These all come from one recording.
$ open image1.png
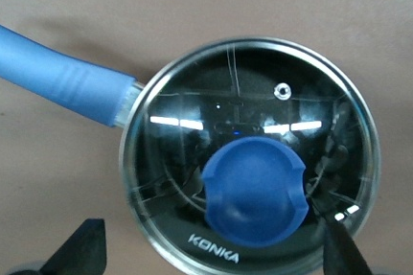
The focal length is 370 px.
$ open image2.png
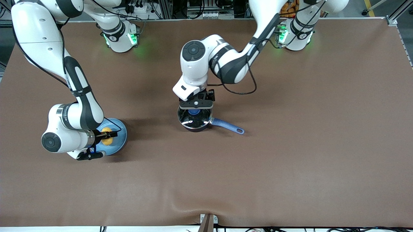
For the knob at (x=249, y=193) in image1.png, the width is 0.053 meters.
